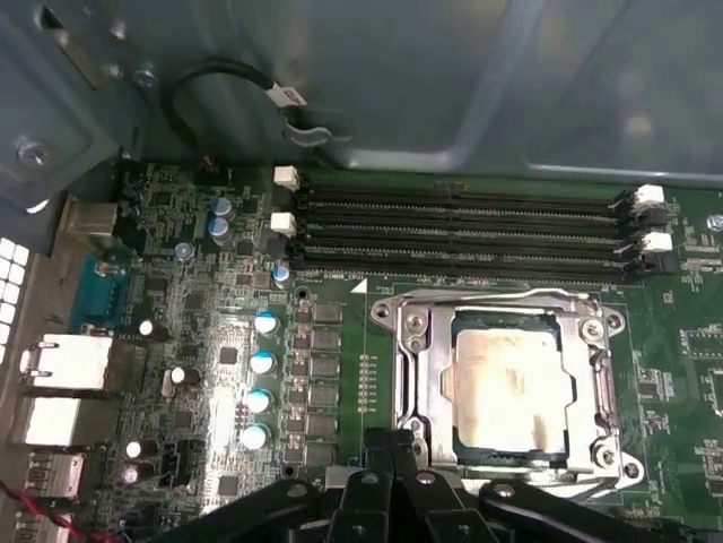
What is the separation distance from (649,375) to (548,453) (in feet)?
0.179

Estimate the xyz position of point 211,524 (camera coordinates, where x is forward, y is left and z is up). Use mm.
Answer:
(91, 30, -51)

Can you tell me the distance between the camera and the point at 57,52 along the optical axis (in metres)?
0.111

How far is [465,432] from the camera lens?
159mm

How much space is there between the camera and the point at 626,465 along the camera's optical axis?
0.165 m

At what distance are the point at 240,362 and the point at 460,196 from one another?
113 mm

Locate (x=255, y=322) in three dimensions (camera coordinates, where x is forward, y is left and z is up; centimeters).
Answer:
(16.7, 3.8, -1.7)

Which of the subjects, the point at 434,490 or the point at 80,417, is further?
the point at 80,417

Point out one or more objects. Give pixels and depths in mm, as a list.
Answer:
- cpu cover (424, 361): 168 mm

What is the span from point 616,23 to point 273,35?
97 mm

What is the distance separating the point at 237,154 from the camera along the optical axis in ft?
0.618

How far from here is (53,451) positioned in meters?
0.146

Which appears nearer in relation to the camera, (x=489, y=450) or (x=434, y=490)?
(x=434, y=490)

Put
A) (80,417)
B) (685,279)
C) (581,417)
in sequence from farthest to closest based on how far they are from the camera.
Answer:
(685,279) → (581,417) → (80,417)

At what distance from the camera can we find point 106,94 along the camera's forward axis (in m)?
0.133

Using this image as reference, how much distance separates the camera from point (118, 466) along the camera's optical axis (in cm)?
15.8

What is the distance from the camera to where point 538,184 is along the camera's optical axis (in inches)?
7.70

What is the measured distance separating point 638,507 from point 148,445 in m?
0.177
